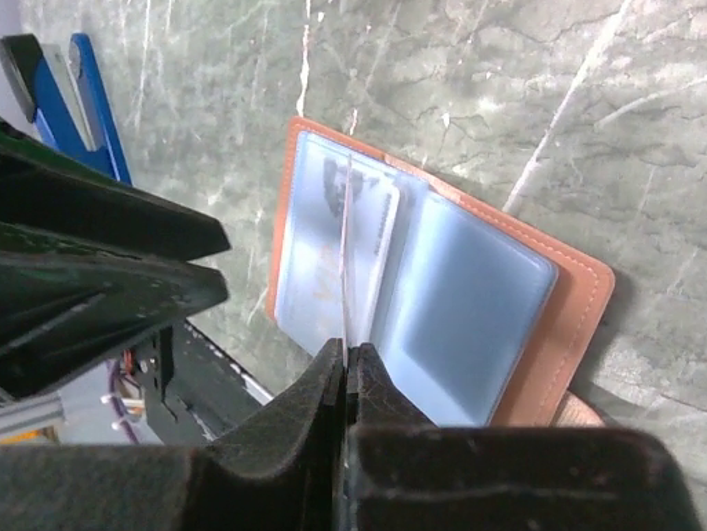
[INFO] the spot at pixel x=615, y=173 camera depth (cm): 14.7
[INFO] more distant of the spot at pixel x=408, y=352 / the spot at pixel x=128, y=355: spot at pixel x=128, y=355
[INFO] more distant: the spot at pixel x=206, y=276 or the spot at pixel x=95, y=99: spot at pixel x=95, y=99
[INFO] distance camera to the spot at pixel x=575, y=344 (cm): 15.5
[INFO] the spot at pixel x=121, y=397 camera range (cm): 52.1
